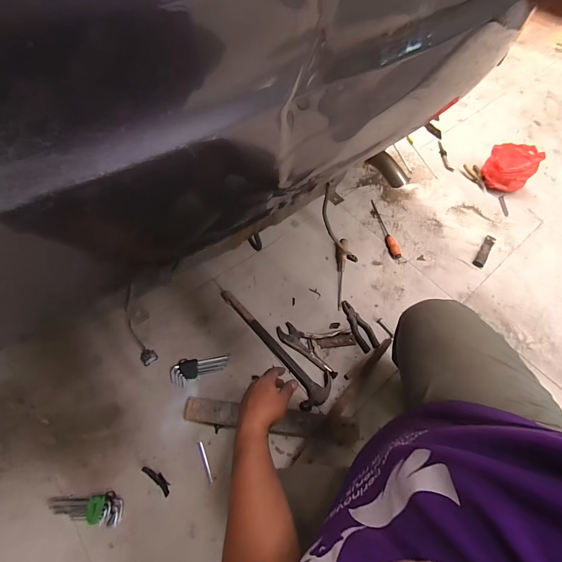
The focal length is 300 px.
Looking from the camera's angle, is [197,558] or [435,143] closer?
[197,558]

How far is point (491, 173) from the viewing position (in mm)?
1207

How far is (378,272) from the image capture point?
1.037 metres

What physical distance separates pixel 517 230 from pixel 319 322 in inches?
35.01

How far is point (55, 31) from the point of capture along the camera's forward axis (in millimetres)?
278

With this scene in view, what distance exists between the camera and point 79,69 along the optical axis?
0.305 m

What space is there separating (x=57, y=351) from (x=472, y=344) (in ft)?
3.278

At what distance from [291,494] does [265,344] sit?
0.449 meters

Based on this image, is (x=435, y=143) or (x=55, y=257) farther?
(x=435, y=143)

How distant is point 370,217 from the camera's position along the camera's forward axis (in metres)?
1.157

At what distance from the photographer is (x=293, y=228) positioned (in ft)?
3.704

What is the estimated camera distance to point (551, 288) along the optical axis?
1015 millimetres

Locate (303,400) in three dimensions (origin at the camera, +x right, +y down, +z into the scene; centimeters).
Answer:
(6.2, 33.2, 82.2)

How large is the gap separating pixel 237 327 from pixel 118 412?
0.377 meters

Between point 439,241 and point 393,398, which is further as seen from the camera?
point 439,241

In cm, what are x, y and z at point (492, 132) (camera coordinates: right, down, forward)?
(103.1, -72.4, 144.3)

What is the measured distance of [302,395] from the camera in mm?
826

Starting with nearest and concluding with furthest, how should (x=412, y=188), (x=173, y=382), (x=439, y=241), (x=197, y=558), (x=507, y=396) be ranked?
1. (x=507, y=396)
2. (x=197, y=558)
3. (x=173, y=382)
4. (x=439, y=241)
5. (x=412, y=188)

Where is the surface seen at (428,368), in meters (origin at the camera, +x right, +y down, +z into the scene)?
(0.274, 0.162, 0.548)

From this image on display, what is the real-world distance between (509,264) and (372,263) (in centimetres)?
49.7

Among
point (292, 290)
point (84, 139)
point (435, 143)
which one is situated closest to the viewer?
point (84, 139)

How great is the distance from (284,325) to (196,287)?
1.010 feet

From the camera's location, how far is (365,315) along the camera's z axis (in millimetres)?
951
